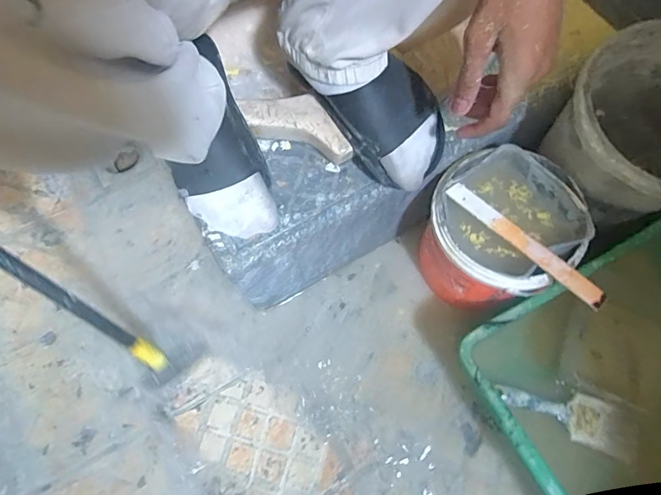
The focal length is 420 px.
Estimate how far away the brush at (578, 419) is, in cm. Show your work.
Edges: (495, 385), (638, 443)
Real size parallel to the image plane ≈ 21.2 cm
Size in the image = √((638 - 495)² + (443 - 385)²) = 154 px
Distance = focal length × real size / size in the image = 420 × 21.2 / 154 = 57.8 cm
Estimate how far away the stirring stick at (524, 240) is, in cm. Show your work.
Edges: (450, 186), (602, 303)
Real size parallel to the image plane ≈ 22.4 cm
Size in the image = √((602 - 450)² + (303 - 186)²) = 192 px
Distance = focal length × real size / size in the image = 420 × 22.4 / 192 = 49.0 cm
